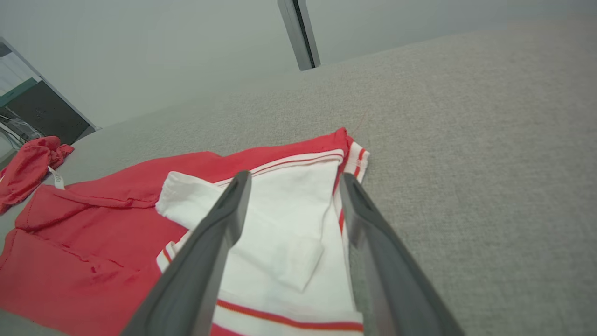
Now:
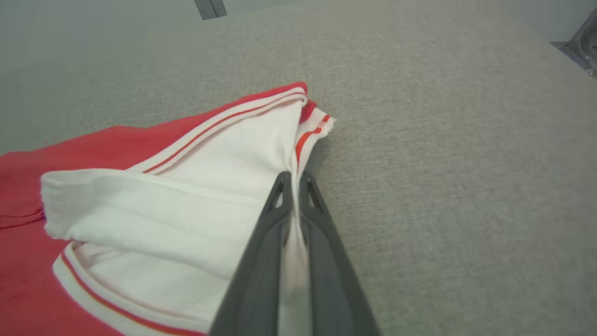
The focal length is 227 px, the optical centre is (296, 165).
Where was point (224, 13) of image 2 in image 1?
[318, 63]
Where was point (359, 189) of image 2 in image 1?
[520, 200]
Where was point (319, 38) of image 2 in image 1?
[440, 73]
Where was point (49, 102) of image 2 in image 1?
[212, 130]
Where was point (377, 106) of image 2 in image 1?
[519, 127]
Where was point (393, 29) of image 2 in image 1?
[516, 60]
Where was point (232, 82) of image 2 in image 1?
[365, 111]
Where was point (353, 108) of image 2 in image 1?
[494, 129]
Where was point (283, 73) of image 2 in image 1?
[412, 103]
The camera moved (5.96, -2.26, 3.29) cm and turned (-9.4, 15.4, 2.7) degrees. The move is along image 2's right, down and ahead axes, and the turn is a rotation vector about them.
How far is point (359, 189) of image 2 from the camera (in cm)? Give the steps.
Match in image 1: (520, 200)
Lens distortion: too large to triangulate
Depth by eye ≈ 13.2 cm
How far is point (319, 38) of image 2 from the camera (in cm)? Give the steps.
Match in image 1: (440, 73)
Lens distortion: small
Without the rotation = (440, 73) rotated by (9.4, -15.4, -2.7) degrees = (368, 36)
Disparity in x = 368 − 319 = 49 px
Pixels from centre = 368 − 296 = 72 px
Depth = (focal length × move right − pixels from centre × move ahead) ÷ disparity = (227 × 5.96 − 72 × 3.29) ÷ 49 = (1352.92 − 236.88) ÷ 49 = 1116.04 ÷ 49 = 22.8 cm
